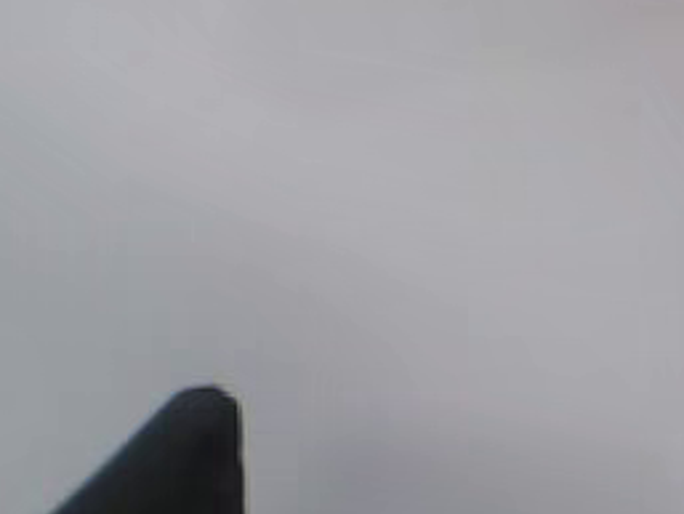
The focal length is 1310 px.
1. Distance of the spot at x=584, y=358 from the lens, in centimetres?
It's about 27.2 centimetres away.
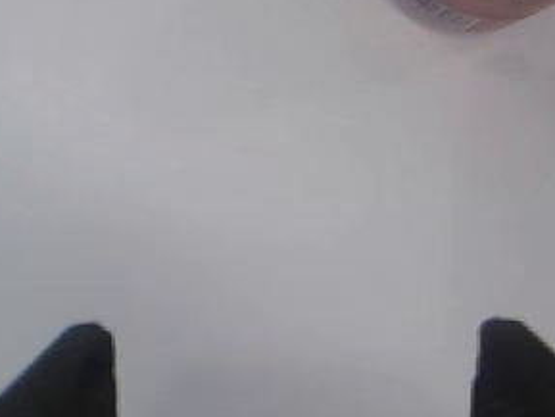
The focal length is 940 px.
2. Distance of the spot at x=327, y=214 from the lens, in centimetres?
It's about 27.3 centimetres away.
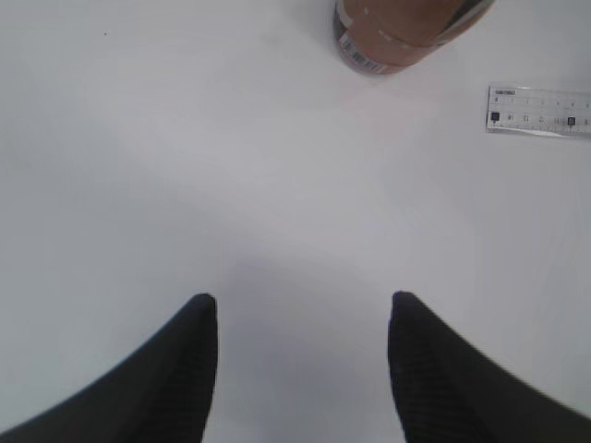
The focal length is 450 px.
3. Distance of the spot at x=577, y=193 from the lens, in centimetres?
It's about 29.1 centimetres away.
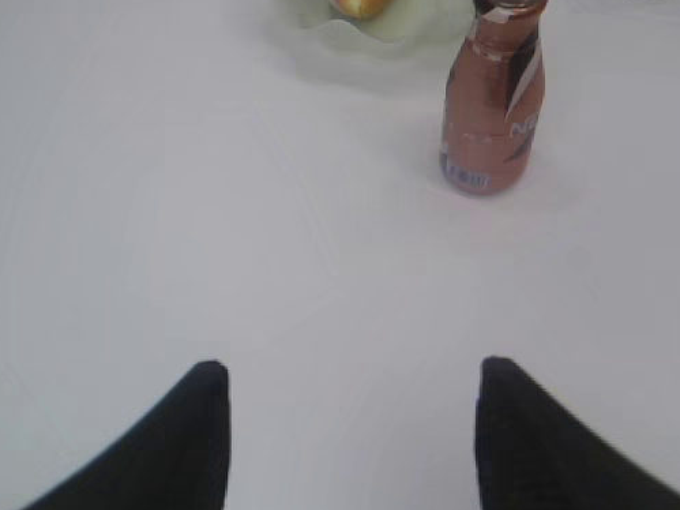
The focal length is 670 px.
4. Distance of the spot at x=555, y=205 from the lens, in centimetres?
It's about 42.3 centimetres away.
